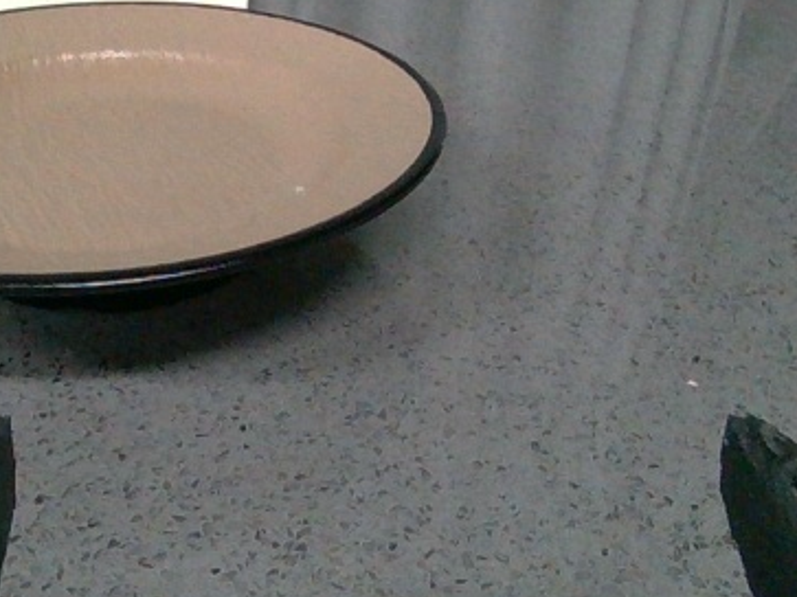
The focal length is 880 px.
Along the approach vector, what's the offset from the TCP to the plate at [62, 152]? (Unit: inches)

9

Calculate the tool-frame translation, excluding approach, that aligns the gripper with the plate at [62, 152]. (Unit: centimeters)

left by 9 / down by 6

